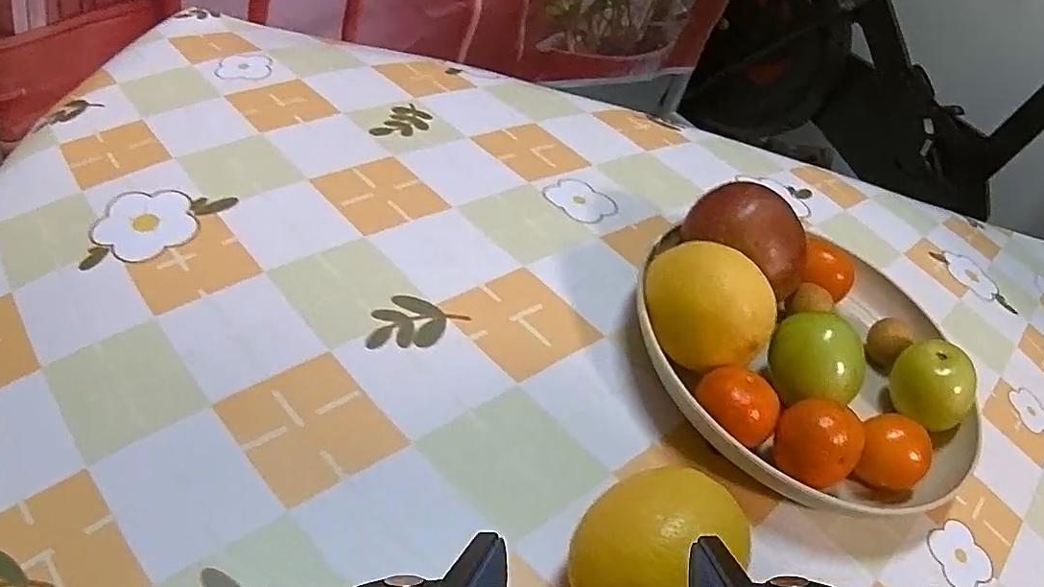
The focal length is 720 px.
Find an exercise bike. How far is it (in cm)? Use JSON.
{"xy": [776, 68], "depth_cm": 132.5}
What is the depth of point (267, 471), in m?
0.235
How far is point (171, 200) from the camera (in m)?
0.303
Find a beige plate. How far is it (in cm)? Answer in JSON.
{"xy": [877, 298], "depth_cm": 40.3}
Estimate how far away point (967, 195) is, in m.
1.178
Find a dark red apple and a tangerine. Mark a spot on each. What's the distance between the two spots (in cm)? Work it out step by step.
Dark red apple: at (744, 216), depth ≈ 32.8 cm
Tangerine: at (818, 436), depth ≈ 28.2 cm
Offset in the image plane ≈ 10.3 cm
Depth offset = 32.8 - 28.2 = 4.6 cm
Distance = √(offset in the image plane² + depth offset²) = √(10.3² + 4.6²) = 11.3 cm
